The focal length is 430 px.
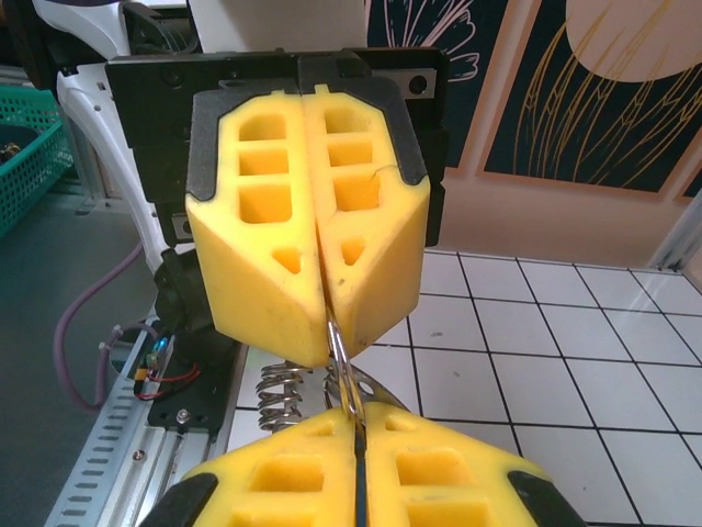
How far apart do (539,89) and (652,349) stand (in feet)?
1.30

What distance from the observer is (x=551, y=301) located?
643 mm

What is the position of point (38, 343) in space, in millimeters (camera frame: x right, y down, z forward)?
(-349, 84, 480)

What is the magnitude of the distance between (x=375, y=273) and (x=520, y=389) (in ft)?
1.63

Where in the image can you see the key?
(360, 473)

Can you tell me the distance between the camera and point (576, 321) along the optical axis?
2.018ft

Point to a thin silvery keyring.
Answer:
[340,358]

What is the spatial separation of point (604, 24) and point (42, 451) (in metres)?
0.81

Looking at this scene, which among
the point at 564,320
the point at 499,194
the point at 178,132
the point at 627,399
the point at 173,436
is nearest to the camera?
the point at 178,132

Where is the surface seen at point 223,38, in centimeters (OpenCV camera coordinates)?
(-3.8, -6.9, 13.0)

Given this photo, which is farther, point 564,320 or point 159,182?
point 564,320

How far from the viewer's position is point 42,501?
36.3cm

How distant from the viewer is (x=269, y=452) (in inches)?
2.76

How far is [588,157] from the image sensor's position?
68.8cm

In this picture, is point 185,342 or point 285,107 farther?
point 185,342

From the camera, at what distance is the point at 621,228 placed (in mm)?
769

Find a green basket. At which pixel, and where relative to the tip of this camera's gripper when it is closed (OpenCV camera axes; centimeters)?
(22, 143), offset (-49.7, -22.2, 55.3)

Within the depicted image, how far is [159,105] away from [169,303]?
295mm

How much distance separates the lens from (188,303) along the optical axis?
38.3cm

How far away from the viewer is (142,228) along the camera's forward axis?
1.318 ft
